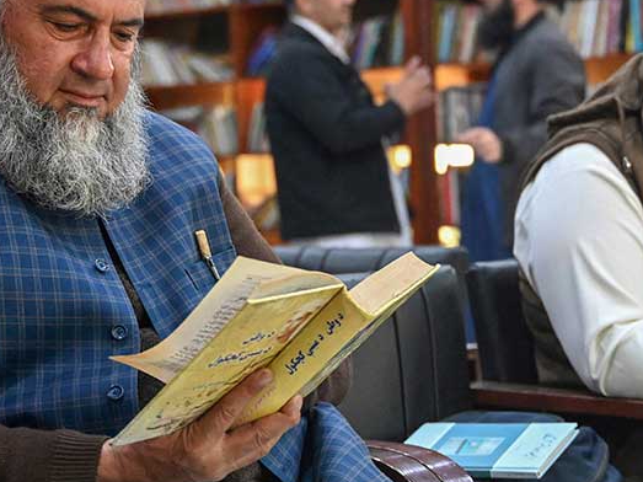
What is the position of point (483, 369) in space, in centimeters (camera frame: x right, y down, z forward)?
(29, 23, 301)

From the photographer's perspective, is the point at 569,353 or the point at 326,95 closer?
the point at 569,353

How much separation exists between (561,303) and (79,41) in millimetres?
1024

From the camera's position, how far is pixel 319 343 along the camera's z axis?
1.73 m

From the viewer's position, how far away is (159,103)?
334 inches

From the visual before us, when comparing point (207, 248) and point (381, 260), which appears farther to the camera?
point (381, 260)

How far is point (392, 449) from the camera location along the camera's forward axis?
2331mm

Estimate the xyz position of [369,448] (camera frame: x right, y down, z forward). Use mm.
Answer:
(67, 288, 2340)

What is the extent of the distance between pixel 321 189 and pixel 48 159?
11.0 feet

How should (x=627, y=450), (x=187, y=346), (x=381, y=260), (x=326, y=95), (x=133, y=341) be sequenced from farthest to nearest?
1. (x=326, y=95)
2. (x=381, y=260)
3. (x=627, y=450)
4. (x=133, y=341)
5. (x=187, y=346)

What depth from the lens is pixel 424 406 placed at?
2.77 metres

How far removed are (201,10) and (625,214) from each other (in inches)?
221

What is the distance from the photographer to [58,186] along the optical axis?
2006mm

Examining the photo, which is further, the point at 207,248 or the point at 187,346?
the point at 207,248

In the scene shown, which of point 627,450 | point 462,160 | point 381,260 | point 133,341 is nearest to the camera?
point 133,341

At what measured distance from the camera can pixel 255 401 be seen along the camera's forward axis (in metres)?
1.76

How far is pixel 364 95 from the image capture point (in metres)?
5.56

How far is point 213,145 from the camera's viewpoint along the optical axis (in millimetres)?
7967

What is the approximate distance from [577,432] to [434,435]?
225 mm

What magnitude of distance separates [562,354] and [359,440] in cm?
75

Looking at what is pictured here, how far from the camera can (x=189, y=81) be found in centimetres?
813

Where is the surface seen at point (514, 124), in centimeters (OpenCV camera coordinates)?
(66, -40, 569)

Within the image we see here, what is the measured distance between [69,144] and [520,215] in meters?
1.11
